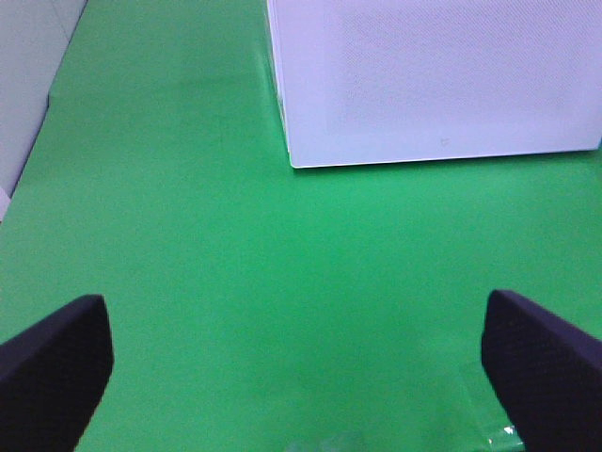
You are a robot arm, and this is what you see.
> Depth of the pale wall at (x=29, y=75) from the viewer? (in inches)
26.6
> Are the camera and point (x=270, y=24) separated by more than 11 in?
yes
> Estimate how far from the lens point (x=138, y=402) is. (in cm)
38.0
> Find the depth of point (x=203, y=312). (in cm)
43.4
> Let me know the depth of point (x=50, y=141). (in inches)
25.2
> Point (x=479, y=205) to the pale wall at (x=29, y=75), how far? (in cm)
63.6
